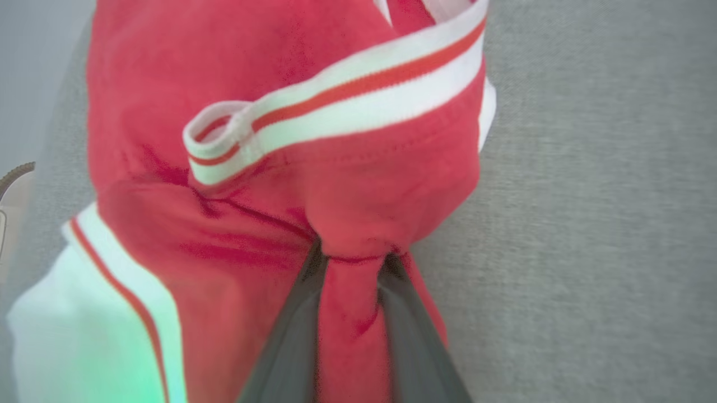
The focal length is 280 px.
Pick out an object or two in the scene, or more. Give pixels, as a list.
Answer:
- garment (359,196)

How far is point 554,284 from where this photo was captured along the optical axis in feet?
0.384

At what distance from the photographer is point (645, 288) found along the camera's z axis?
11.2cm

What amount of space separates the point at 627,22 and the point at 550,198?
0.132 meters

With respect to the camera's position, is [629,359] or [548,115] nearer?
[629,359]

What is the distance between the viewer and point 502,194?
0.130 meters

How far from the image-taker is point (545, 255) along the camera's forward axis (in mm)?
121

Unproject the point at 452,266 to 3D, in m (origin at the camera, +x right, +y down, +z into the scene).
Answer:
(0.043, 0.033, 0.124)

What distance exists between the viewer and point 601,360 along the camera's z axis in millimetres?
107

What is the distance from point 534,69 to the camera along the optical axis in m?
0.150

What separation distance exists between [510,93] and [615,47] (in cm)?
7.3

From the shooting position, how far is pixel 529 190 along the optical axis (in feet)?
0.424

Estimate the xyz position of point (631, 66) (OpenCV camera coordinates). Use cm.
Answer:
(15.2, -7.1, 14.5)

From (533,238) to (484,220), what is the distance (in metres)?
0.022

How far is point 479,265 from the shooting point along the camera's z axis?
0.123 metres

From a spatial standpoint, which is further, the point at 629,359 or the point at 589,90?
the point at 589,90

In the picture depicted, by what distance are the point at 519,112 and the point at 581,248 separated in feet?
0.236
